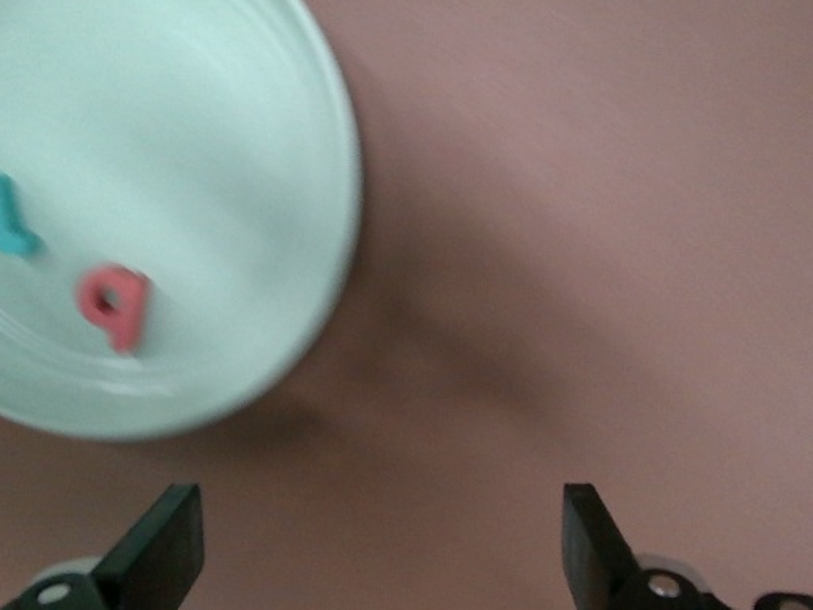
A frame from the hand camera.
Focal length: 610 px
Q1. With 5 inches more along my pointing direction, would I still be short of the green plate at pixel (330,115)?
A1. no

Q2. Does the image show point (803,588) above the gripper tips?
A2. No.

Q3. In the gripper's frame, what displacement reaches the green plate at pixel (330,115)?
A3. Move 0.8 inches to the left, 4.3 inches up and 2.2 inches forward.

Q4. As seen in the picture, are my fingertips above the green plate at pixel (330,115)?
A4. No.

